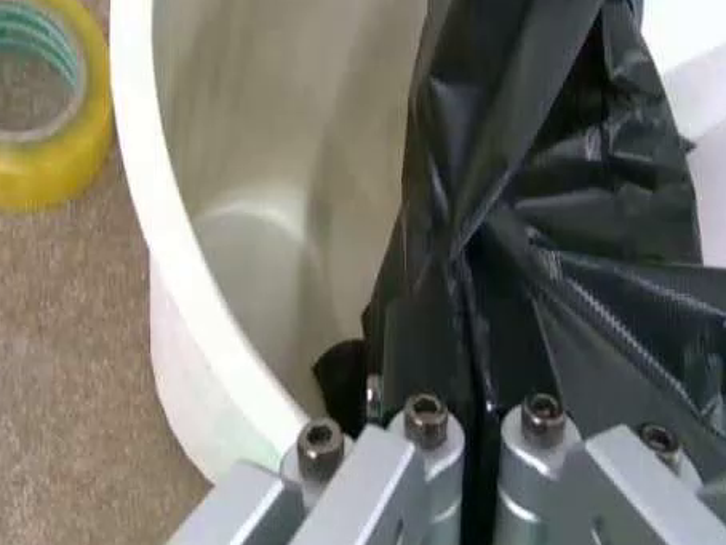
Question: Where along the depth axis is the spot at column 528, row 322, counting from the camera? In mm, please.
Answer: 117mm

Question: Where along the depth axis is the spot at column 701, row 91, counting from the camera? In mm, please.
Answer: 559mm

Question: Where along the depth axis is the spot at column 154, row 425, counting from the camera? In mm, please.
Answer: 383mm

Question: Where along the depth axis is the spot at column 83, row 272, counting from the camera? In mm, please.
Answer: 394mm

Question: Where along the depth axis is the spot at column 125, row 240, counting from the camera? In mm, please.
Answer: 411mm

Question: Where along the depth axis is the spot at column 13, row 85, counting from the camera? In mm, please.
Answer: 412mm

